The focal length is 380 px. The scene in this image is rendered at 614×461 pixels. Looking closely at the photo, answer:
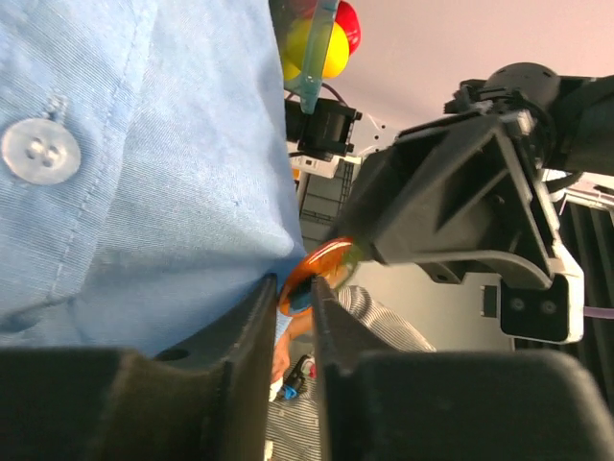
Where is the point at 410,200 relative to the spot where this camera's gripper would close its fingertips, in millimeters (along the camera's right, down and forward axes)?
(47, -33, 3)

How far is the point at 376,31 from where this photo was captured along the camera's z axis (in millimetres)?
724

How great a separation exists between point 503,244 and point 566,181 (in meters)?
0.13

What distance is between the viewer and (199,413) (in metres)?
0.05

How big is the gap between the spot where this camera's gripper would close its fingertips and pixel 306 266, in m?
0.009

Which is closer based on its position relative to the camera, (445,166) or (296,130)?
(445,166)

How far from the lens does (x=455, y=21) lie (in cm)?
68.1

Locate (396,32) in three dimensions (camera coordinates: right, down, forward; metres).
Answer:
(0.168, -0.390, 0.717)

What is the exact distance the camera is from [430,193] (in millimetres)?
156

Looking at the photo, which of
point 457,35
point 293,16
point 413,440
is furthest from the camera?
point 457,35

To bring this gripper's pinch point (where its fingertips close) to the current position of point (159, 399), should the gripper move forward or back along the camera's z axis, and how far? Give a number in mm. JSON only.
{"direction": "back", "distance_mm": 109}

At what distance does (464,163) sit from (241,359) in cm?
14.5

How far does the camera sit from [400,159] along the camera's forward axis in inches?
7.83

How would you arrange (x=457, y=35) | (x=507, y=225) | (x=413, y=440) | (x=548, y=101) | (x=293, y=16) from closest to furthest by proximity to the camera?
(x=413, y=440)
(x=507, y=225)
(x=548, y=101)
(x=293, y=16)
(x=457, y=35)

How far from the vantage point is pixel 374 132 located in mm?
566

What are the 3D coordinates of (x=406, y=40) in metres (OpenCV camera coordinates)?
(0.189, -0.379, 0.728)

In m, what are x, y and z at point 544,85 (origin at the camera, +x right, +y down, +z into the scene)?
(0.149, -0.095, 0.236)

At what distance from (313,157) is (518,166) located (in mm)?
434

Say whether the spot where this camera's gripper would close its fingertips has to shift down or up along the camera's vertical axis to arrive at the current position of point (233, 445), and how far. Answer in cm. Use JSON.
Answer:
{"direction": "down", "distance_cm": 2.0}

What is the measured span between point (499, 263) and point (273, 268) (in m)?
0.12

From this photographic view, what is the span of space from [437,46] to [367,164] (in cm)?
65.9

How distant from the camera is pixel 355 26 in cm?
49.7

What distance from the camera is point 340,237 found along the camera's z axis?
0.544 feet

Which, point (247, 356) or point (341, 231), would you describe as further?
point (341, 231)

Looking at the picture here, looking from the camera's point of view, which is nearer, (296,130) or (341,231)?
(341,231)

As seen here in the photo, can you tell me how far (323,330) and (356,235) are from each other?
8.7 cm

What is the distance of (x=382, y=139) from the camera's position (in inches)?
22.35
